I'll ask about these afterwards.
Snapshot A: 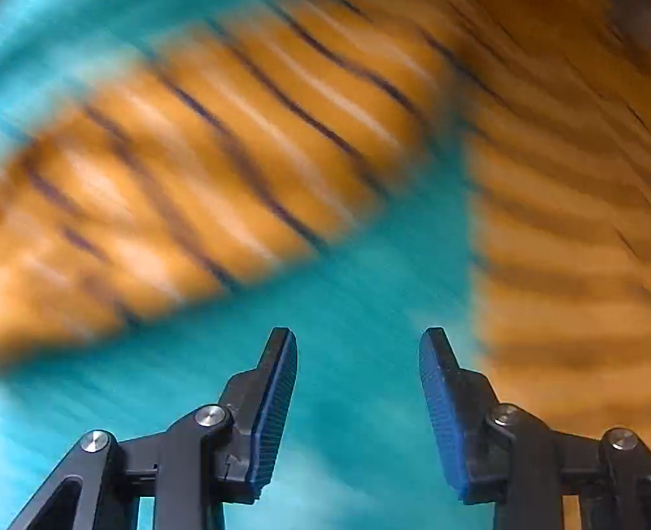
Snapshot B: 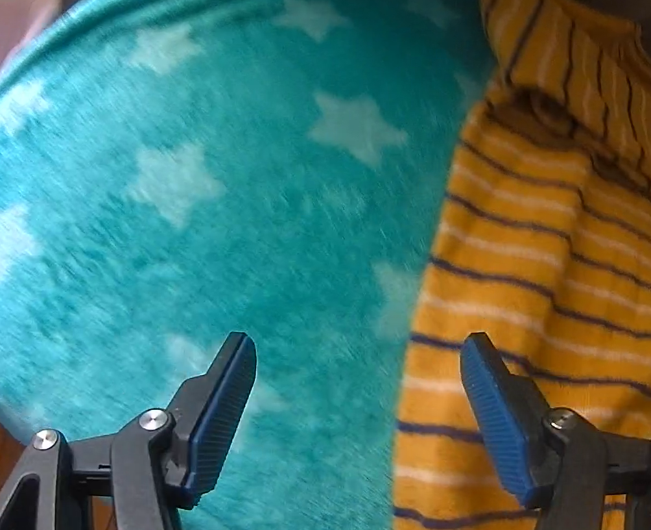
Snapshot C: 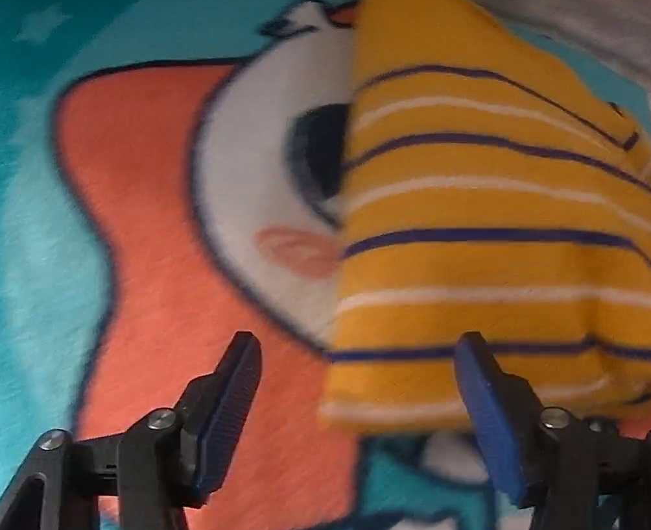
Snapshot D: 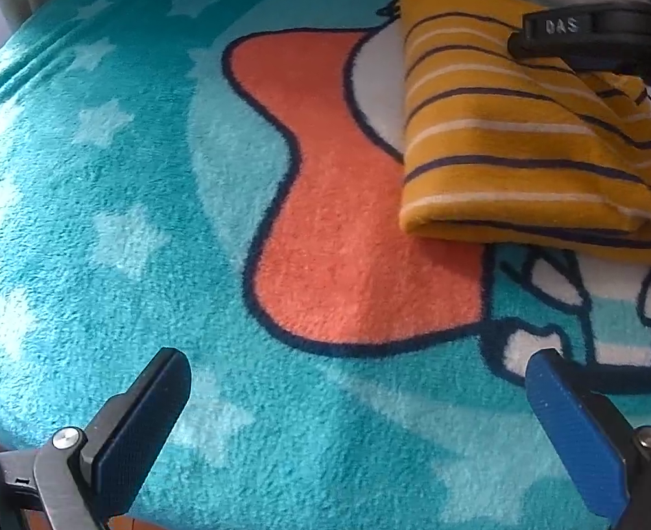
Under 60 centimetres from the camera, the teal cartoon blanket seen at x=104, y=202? yes
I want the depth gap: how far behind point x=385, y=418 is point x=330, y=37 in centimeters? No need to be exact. approximately 11 centimetres
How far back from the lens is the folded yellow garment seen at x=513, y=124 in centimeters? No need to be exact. approximately 19 centimetres
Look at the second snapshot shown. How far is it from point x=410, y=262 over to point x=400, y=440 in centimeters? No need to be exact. approximately 9 centimetres
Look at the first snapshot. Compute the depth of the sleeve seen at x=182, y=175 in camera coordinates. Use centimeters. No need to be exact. approximately 13 centimetres
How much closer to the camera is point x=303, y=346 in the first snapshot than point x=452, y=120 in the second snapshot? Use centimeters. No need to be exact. 10 centimetres
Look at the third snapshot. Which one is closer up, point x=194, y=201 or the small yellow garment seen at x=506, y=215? the small yellow garment seen at x=506, y=215
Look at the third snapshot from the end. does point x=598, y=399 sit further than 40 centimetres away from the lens no
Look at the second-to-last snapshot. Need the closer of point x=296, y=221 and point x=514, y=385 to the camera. point x=514, y=385
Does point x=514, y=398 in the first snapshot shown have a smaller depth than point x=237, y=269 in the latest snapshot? yes
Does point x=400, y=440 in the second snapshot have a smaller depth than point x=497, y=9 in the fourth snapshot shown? yes
